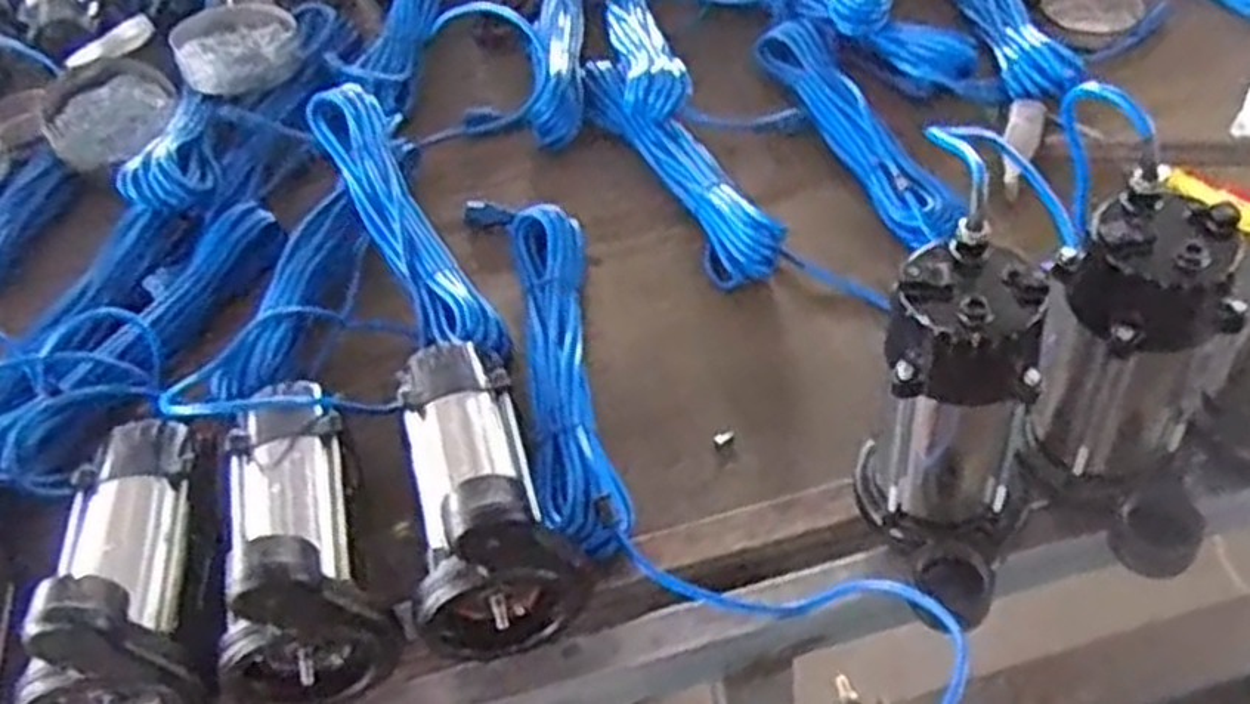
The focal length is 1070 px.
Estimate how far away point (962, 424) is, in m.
0.648
